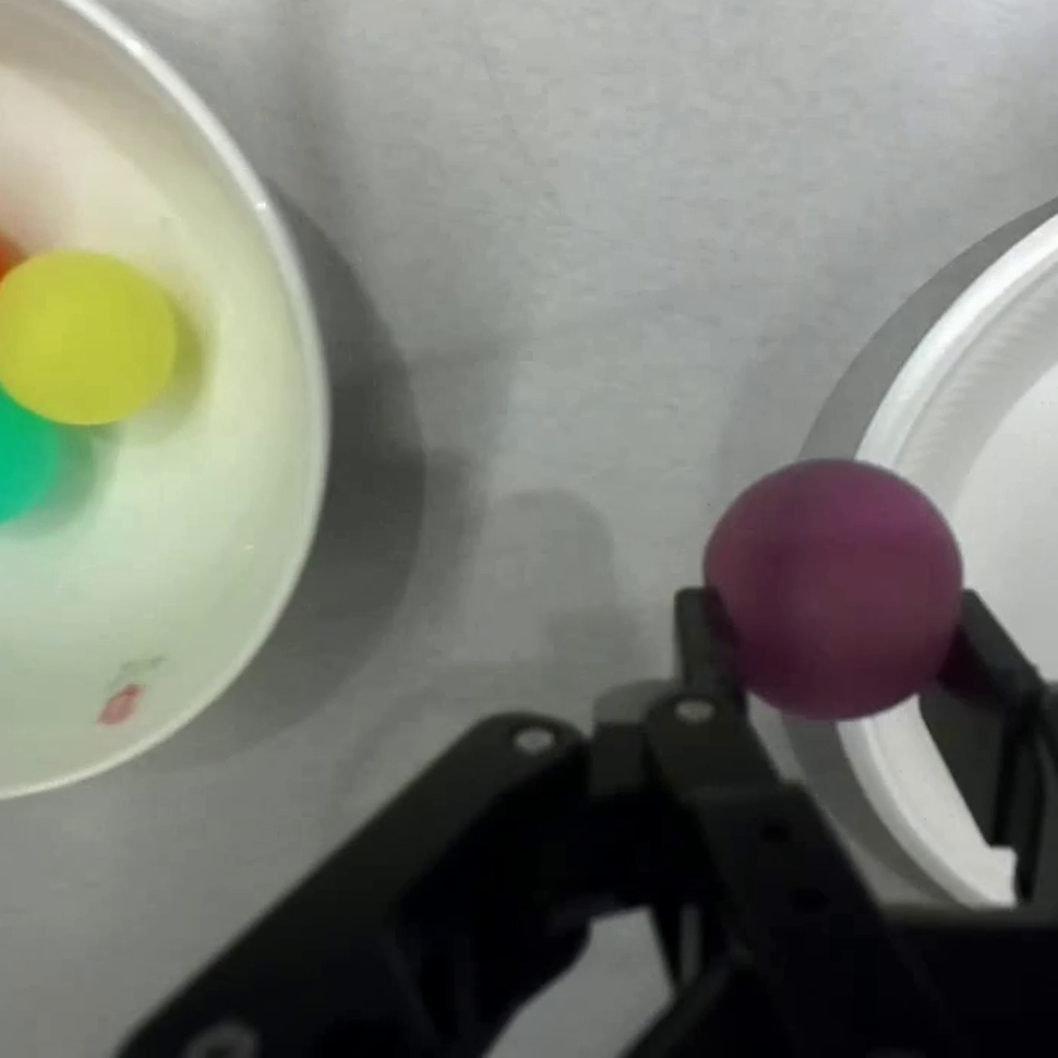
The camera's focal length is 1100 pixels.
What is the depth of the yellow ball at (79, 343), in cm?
24.6
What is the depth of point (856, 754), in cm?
29.2
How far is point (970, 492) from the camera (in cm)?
29.7
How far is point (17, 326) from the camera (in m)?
0.240
